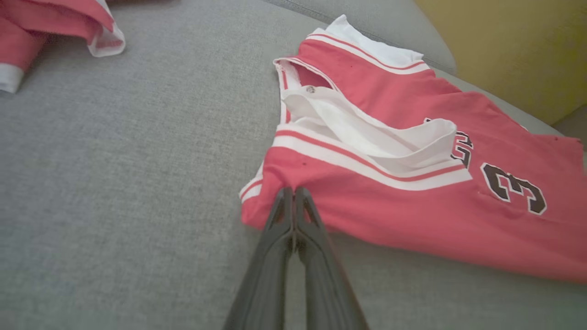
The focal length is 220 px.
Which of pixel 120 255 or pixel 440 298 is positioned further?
pixel 440 298

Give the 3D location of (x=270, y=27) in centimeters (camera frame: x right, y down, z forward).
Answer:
(-2.7, -17.1, 25.7)

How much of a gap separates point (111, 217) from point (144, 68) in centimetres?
11.7

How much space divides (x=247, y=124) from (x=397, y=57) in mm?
241

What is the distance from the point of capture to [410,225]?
0.446 feet

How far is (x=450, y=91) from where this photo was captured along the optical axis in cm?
28.0

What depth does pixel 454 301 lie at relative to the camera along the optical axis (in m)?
0.15

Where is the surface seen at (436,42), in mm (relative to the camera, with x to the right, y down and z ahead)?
(370, -343, 564)

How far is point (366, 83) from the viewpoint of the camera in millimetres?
233

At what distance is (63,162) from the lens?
0.384 feet

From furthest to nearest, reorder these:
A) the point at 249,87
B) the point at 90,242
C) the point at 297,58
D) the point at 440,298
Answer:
the point at 297,58 > the point at 249,87 > the point at 440,298 > the point at 90,242

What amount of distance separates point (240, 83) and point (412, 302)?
0.20m

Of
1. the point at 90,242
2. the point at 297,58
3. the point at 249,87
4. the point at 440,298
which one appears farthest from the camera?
the point at 297,58

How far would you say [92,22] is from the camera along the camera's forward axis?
14.7 centimetres

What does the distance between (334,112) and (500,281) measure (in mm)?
185

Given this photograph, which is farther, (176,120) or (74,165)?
(176,120)

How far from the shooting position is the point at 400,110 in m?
0.23

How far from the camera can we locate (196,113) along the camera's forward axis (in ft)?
0.51

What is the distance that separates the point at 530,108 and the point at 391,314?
30.04 inches

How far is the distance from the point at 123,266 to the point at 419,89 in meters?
0.31

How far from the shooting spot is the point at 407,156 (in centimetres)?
15.4

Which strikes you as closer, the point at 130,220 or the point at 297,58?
the point at 130,220

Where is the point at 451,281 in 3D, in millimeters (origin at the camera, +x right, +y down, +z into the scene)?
(111, 75, 153)
